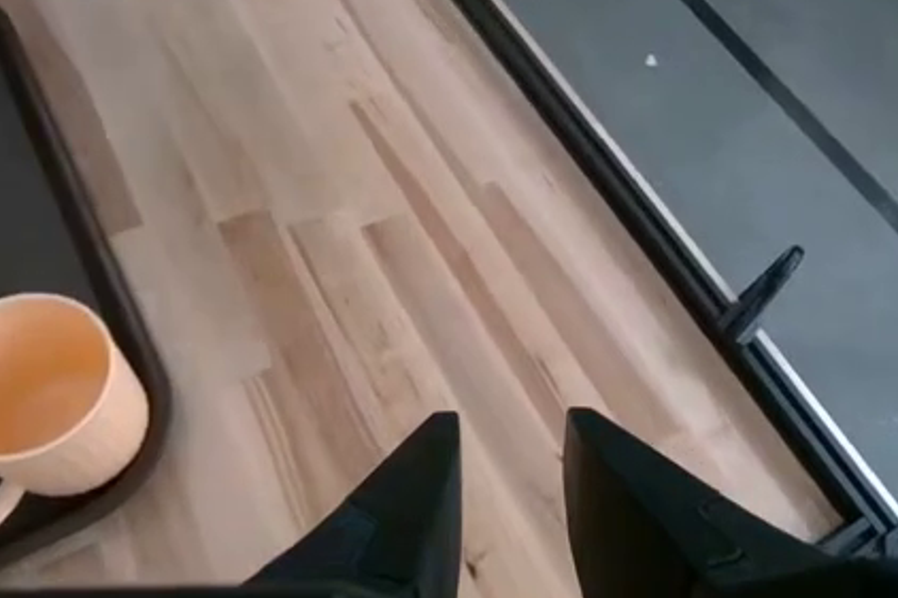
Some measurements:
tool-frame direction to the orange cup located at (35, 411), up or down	down
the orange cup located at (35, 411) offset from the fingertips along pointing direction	9 in
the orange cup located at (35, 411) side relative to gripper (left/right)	left
